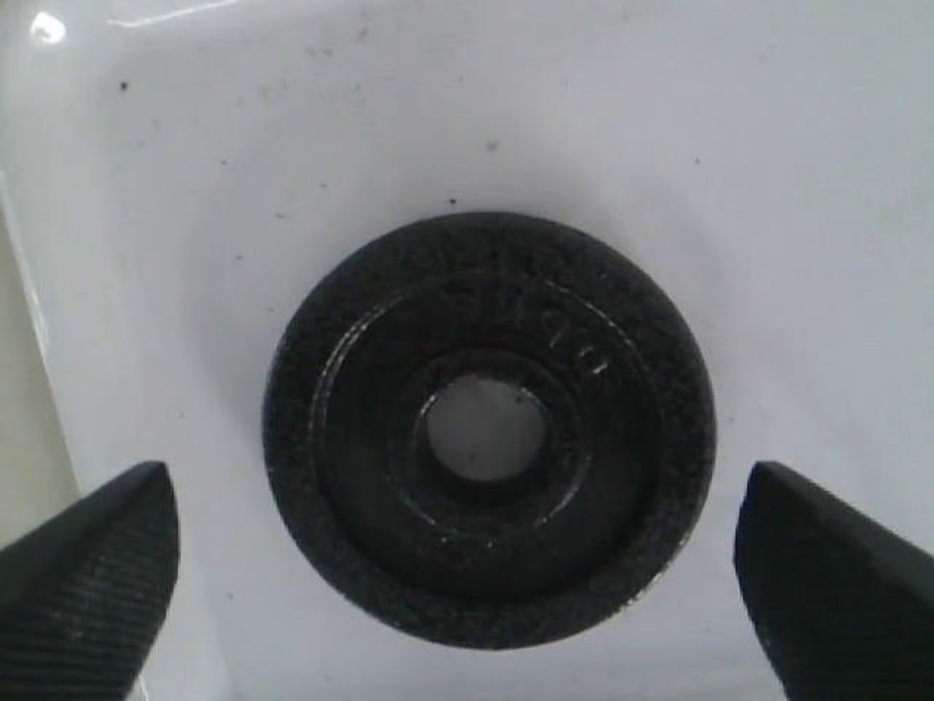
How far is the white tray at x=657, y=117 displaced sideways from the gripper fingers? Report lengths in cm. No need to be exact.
4 centimetres to the right
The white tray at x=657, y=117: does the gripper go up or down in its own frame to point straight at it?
up
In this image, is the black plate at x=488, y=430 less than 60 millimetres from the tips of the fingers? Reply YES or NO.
YES
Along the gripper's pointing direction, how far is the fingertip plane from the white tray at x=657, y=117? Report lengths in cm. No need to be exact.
5 centimetres
